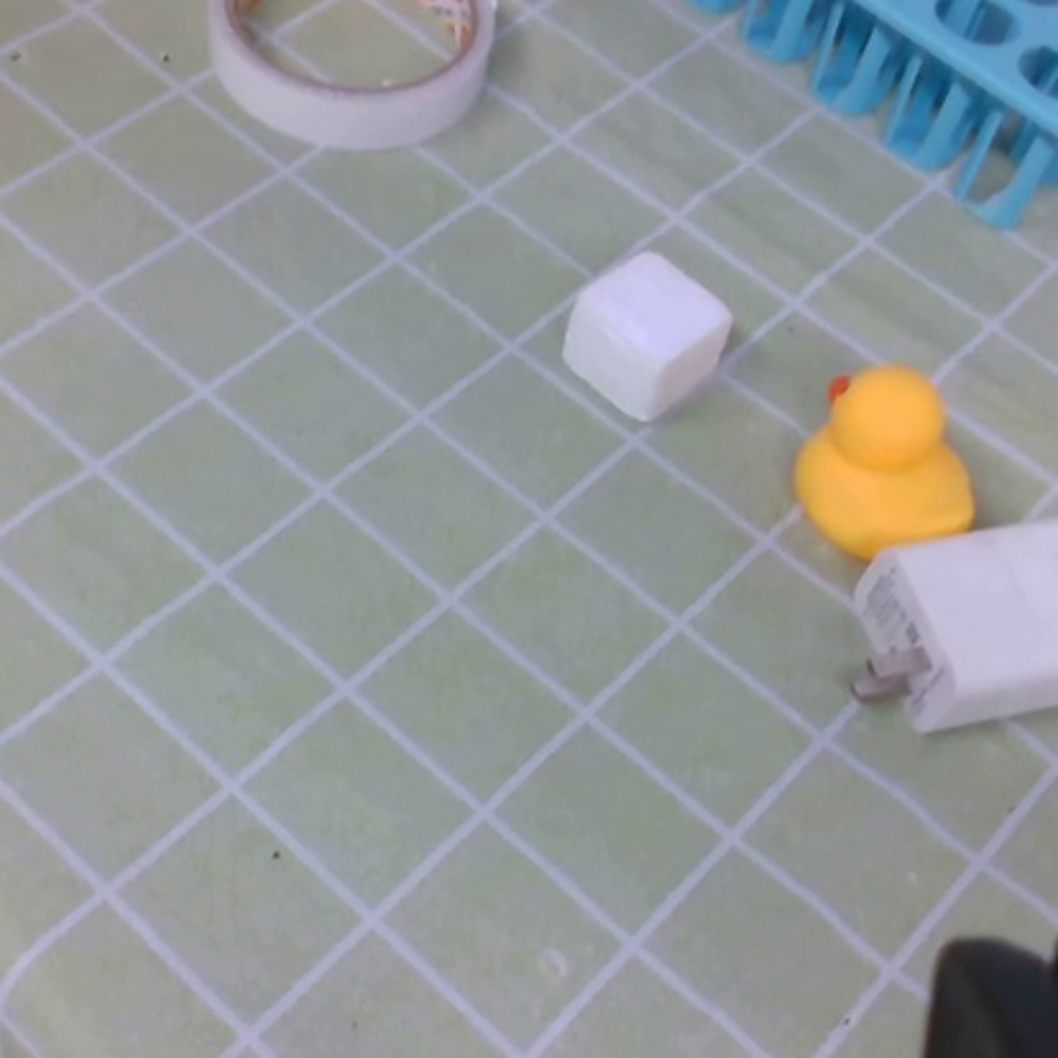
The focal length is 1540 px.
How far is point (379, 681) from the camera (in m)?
0.41
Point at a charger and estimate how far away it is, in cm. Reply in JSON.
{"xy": [990, 624], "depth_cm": 40.1}
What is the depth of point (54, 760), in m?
0.39
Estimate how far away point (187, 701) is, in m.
0.40
